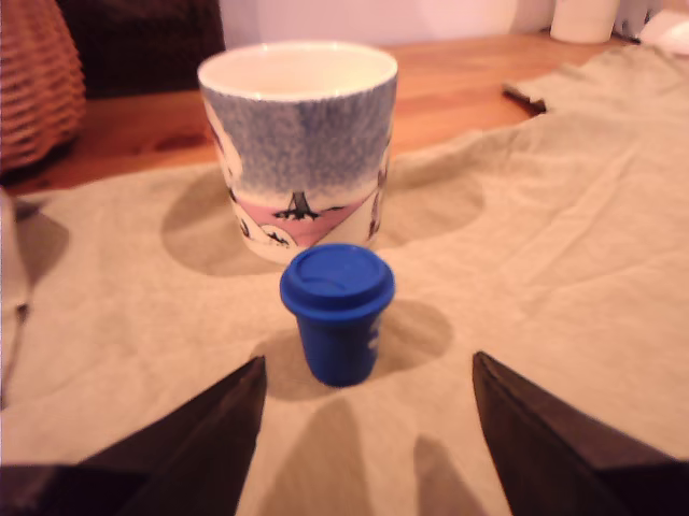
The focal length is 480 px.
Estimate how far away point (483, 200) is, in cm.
26.4
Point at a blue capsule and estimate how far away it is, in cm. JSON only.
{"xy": [337, 314], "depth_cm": 13.7}
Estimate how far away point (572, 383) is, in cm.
16.3
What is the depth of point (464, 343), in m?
0.18
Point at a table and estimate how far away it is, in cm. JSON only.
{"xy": [452, 86], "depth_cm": 44.4}
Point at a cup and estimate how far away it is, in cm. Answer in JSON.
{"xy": [298, 151], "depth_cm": 18.1}
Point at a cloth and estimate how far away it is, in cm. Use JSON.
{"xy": [559, 268], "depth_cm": 21.4}
